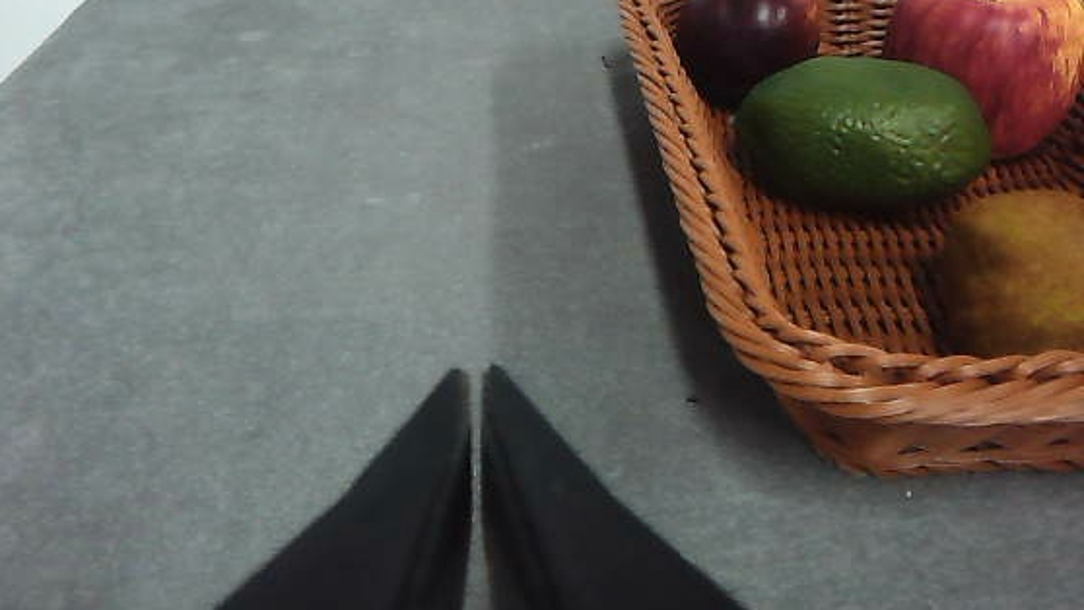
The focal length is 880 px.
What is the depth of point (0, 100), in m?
0.479
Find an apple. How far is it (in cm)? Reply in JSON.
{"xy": [1003, 30], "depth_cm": 31.8}
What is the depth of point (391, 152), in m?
0.408
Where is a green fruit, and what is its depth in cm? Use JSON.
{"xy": [853, 133], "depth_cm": 30.1}
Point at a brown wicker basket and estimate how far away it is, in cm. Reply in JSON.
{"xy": [818, 296], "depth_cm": 29.3}
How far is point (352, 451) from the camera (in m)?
0.262
